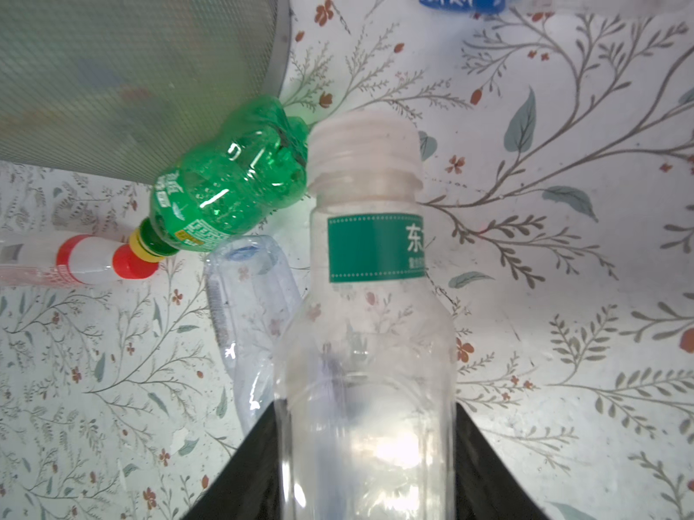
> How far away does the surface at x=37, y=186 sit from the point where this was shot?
41.0 cm.
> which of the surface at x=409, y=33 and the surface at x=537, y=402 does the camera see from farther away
The surface at x=409, y=33.
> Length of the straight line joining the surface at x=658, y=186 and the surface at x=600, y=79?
5.7 cm.
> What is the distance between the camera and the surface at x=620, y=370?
13.5 cm.
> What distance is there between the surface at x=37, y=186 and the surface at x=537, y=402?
59.3 cm.
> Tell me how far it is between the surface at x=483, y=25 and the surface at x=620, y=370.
19.0 cm.
